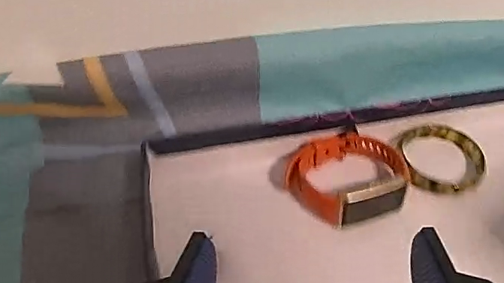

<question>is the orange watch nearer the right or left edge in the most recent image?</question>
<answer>right</answer>
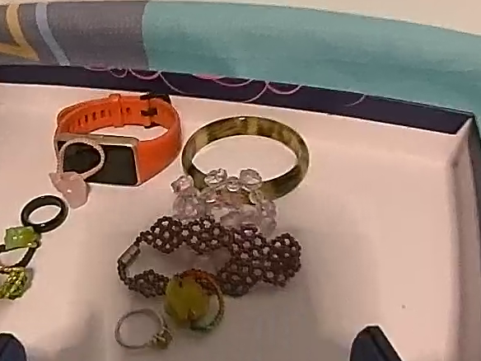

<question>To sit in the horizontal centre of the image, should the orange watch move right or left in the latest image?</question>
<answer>right</answer>
